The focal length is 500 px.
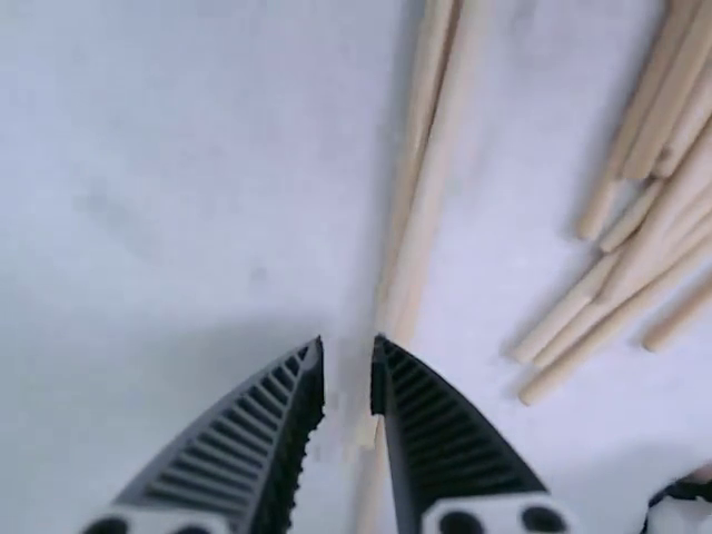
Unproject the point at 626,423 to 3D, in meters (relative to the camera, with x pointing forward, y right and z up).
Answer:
(0.172, 0.092, -0.053)

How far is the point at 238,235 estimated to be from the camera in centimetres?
12.9

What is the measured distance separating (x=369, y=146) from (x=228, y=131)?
34mm

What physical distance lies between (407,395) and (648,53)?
9.8cm

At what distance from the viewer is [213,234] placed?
5.08 inches

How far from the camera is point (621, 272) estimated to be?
0.14 metres

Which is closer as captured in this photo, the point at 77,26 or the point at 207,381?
the point at 77,26

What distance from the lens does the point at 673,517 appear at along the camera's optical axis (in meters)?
0.18

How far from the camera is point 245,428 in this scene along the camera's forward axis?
97 millimetres

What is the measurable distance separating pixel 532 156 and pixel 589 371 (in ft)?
0.25

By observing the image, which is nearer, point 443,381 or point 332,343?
point 443,381

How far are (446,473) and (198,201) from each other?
0.09m

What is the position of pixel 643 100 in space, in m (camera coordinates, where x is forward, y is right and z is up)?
(0.122, 0.070, 0.041)

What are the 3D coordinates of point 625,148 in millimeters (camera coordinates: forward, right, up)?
(128, 68, 30)

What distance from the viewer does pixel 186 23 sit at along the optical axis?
0.359 feet

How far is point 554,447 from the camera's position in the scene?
17.6 cm

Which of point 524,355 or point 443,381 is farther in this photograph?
point 524,355

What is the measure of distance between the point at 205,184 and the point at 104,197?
2.5 centimetres

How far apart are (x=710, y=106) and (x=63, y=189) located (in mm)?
159

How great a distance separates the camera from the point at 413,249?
136mm

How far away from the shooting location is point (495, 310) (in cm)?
14.7
